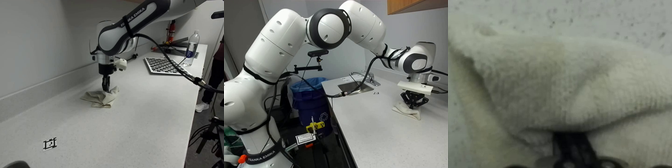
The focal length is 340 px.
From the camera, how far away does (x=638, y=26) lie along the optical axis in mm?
173

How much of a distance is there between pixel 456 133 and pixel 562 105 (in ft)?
0.180

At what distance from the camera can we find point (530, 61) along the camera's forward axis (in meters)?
0.142

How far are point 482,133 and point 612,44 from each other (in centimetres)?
7.2

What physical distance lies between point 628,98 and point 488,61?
0.199 ft

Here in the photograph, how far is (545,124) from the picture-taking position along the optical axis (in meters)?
0.152

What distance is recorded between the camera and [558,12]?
0.526ft

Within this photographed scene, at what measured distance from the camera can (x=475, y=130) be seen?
0.156 meters

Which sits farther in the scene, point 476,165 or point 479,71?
point 476,165

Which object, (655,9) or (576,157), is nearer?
(576,157)

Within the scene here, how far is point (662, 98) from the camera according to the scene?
0.502 feet

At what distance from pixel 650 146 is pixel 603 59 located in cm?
4.5

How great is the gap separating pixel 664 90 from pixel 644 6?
4.4 cm

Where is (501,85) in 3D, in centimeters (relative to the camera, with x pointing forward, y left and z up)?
(14.4, 2.5, -0.1)

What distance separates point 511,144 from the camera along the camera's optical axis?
0.160 m

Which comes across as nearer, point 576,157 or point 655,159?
point 576,157

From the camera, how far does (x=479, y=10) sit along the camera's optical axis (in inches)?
5.90

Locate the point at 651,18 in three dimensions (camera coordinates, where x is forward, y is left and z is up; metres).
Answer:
(0.174, -0.043, 0.031)

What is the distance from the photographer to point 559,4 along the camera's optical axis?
0.160 meters

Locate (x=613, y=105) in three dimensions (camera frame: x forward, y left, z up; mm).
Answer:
(149, -22, -9)
